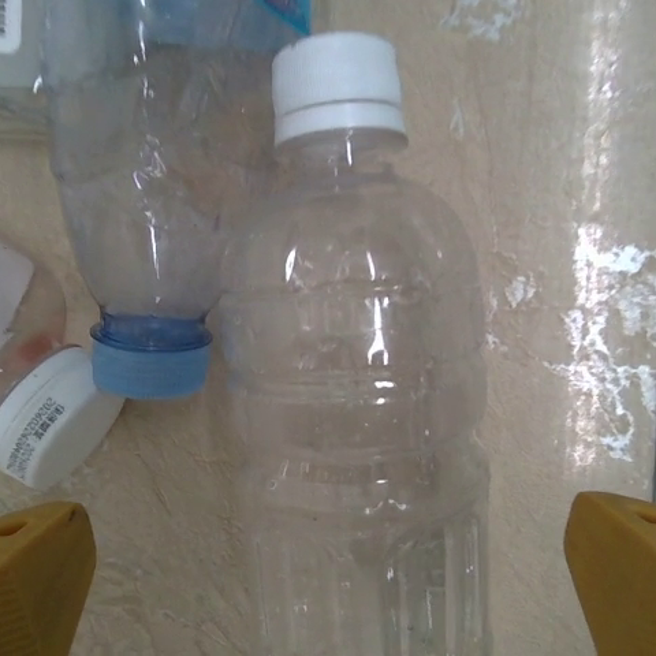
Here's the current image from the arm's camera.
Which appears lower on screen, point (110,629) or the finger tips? point (110,629)
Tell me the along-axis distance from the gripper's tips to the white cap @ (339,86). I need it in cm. 5.3 cm
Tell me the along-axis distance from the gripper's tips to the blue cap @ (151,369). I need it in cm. 5.1 cm
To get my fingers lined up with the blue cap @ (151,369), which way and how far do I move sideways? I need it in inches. 1.8 in to the left
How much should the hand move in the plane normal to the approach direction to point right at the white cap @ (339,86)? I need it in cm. 0.3 cm to the right, then 6.8 cm up
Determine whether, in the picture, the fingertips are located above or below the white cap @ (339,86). below
